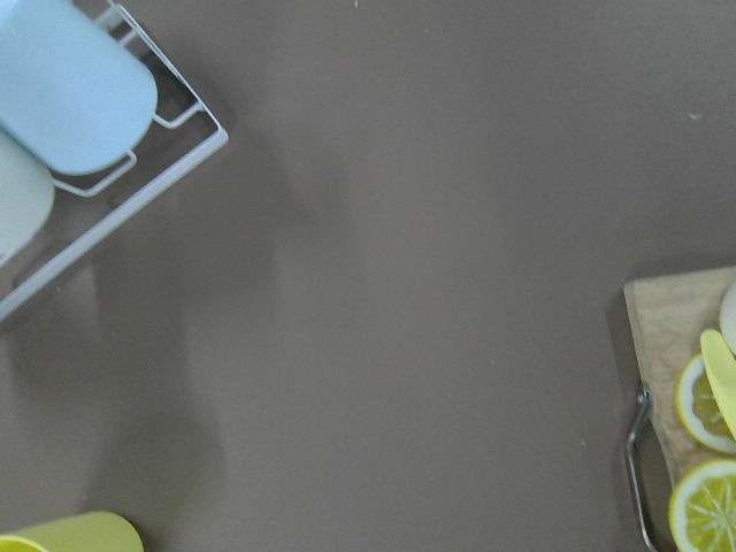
Question: How far is the spot at pixel (385, 377) from me, looking through this camera, in cm?
Answer: 32.9

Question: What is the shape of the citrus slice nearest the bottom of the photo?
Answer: Round.

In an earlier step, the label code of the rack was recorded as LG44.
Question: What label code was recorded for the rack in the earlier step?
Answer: The label code recorded for the rack was LG44.

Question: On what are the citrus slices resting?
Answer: The citrus slices are resting on a wooden board.

Question: Looking at this photo, what's the depth of the blue cup near (64, 86), in cm?
Answer: 24.6

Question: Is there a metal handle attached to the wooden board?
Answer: Yes, there is.

